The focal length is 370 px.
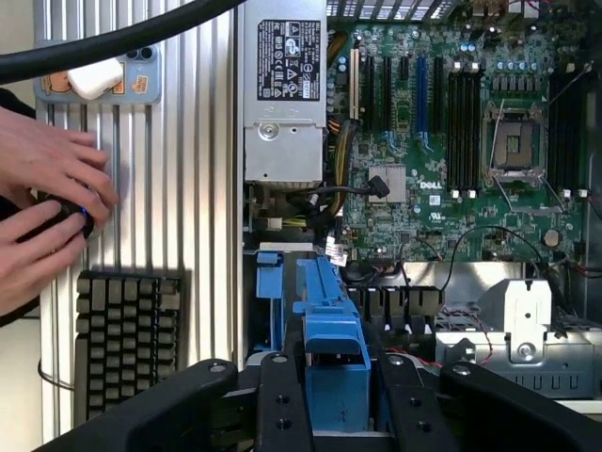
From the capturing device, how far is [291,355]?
0.112 m

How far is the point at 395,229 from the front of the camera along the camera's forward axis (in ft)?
1.491

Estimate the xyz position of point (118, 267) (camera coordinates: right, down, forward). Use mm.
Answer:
(-233, 49, 472)

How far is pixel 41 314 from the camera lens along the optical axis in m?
0.476

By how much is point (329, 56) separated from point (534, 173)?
28.7 cm

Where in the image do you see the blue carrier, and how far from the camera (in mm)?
[329, 321], 122 mm

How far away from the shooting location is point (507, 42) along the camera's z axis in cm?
44.4

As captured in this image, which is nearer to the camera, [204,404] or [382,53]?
[204,404]

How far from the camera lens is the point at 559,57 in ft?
1.462

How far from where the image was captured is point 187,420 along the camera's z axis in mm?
90

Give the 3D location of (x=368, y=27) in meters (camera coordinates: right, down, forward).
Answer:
(0.081, -0.243, 0.442)

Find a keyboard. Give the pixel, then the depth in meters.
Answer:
(127, 344), 0.436 meters

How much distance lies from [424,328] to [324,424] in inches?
11.48

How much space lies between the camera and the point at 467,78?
441mm

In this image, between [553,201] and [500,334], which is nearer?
[500,334]

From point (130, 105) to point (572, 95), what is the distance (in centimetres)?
54.4

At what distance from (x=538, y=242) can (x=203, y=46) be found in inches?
19.02

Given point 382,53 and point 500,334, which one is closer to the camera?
point 500,334

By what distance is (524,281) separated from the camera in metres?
0.374
